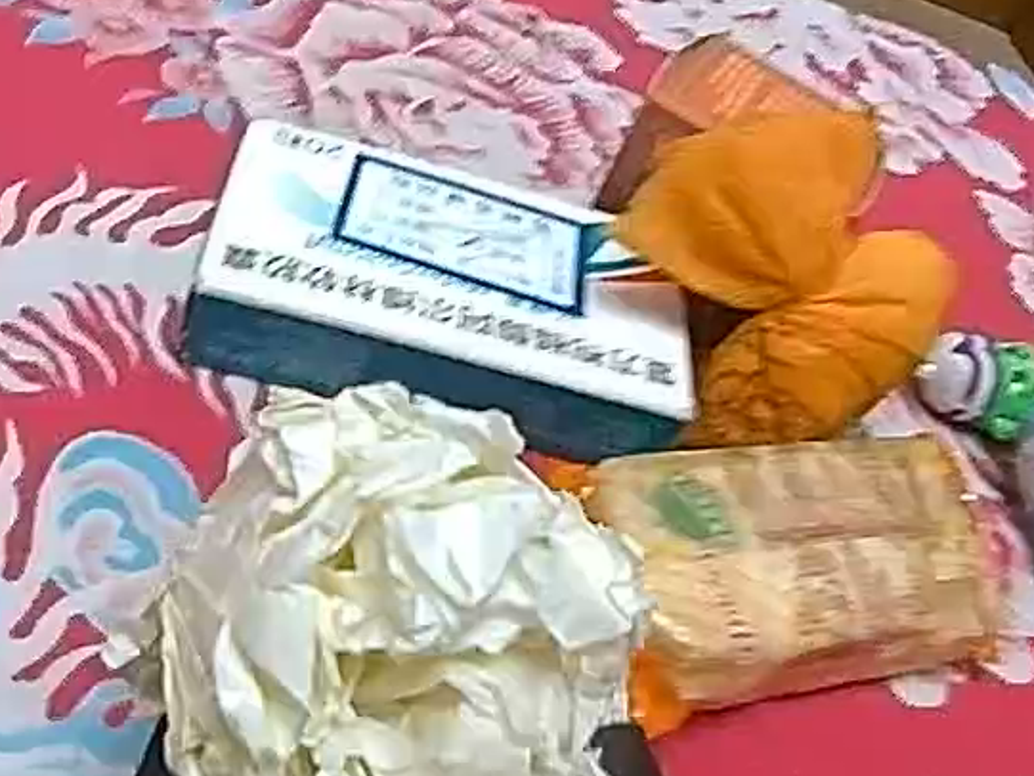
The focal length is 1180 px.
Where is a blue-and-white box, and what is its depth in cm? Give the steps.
Pixel: (350, 260)
Opposite edges: (206, 236), (690, 356)
Apparent size = √((690 − 206)² + (356 − 236)²) = 499 px
Actual size ≈ 8.8 cm
Depth = focal length × actual size / apparent size = 1180 × 8.8 / 499 = 20.8 cm
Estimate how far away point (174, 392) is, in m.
0.198
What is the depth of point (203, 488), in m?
0.187
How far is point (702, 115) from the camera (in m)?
0.219
